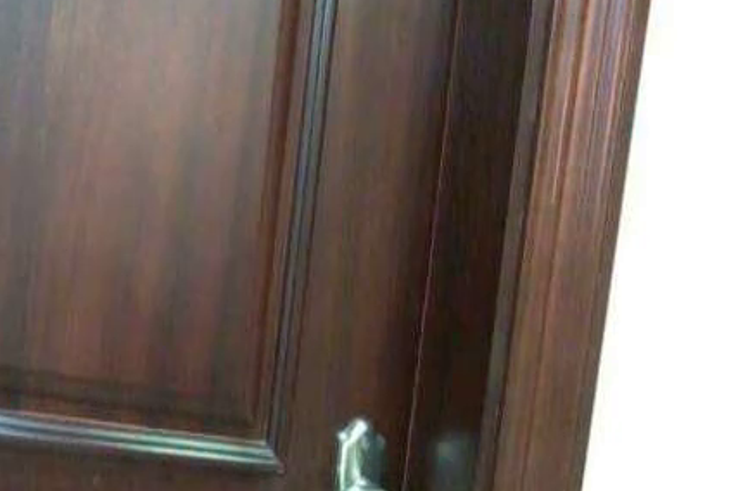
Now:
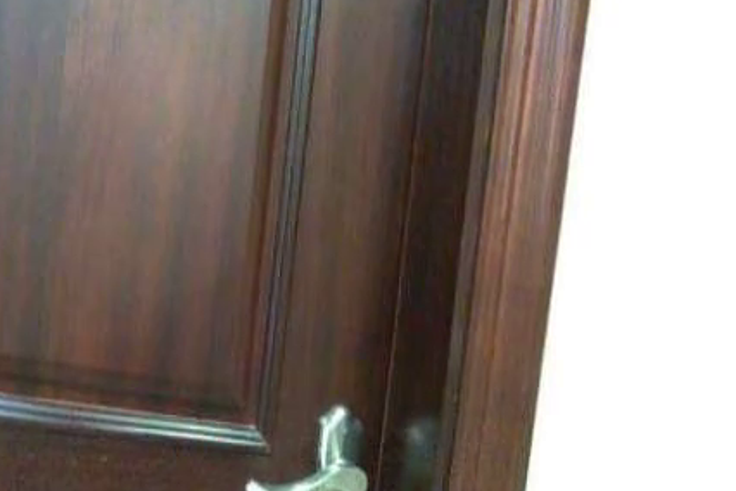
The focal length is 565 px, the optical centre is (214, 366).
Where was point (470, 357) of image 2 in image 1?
[514, 368]
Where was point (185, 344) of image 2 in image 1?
[188, 352]
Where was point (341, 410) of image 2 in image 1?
[361, 424]
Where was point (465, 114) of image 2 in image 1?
[507, 92]
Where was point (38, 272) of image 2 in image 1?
[22, 270]
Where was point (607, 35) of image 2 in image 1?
[670, 0]
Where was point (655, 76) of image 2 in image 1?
[725, 47]
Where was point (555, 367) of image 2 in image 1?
[607, 379]
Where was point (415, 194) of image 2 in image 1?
[446, 183]
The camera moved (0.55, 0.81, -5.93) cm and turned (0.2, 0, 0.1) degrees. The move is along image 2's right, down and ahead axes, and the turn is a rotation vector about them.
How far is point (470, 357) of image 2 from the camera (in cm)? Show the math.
In image 1: (514, 368)
Lens distortion: small
Corrected for the turn = (514, 368) rotated by (-0.2, 0, -0.1) degrees = (514, 369)
Disparity in x = 514 − 470 = 44 px
Pixels from centre = 514 − 214 = 300 px
Depth = (focal length × move right − pixels from centre × move ahead) / disparity = (565 × 0.55 − 300 × (-5.93)) / 44 = (310.75 − (-1779)) / 44 = 2089.75 / 44 = 47.5 cm
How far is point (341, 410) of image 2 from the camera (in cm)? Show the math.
In image 1: (361, 424)
Lens distortion: small, but non-square pixels can throw off triangulation
Estimated depth ≈ 56.3 cm
